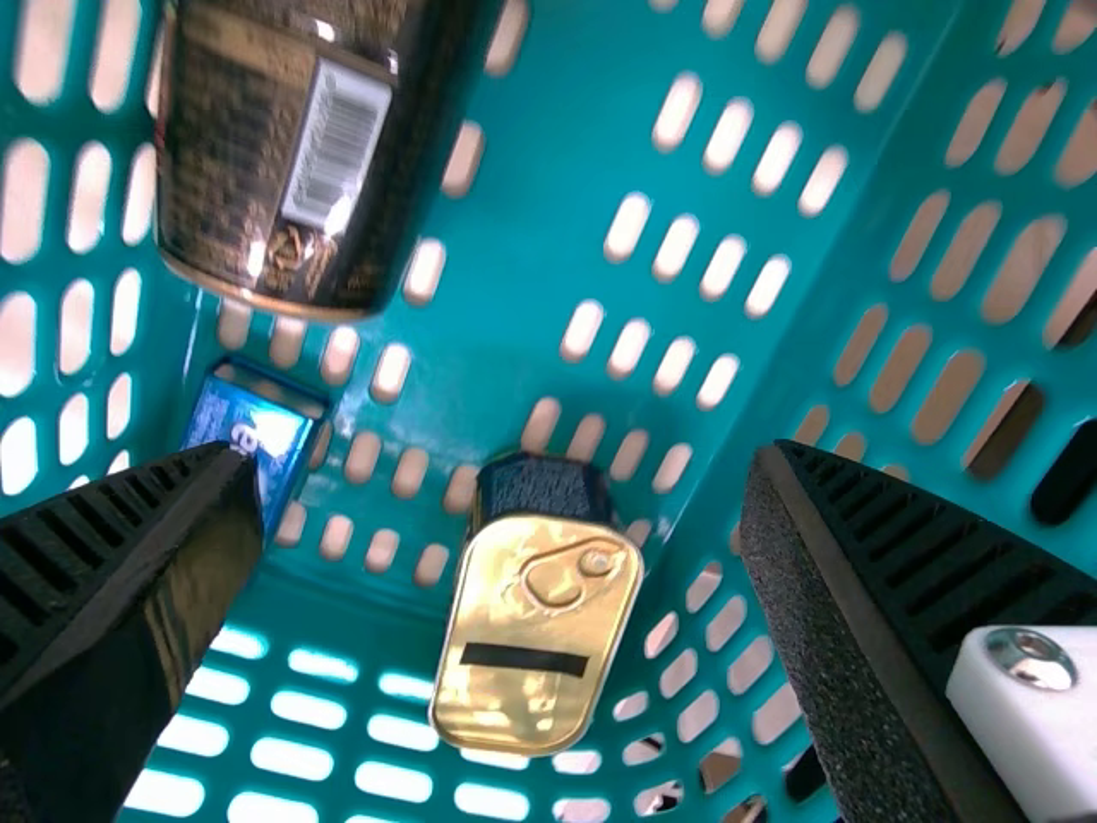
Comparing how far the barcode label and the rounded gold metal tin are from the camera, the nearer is the barcode label.
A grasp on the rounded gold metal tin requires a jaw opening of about 0.056 metres.
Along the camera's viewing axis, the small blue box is 0.214 metres out.
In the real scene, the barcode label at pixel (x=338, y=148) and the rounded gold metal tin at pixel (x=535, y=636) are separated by 0.157 metres, point to point.
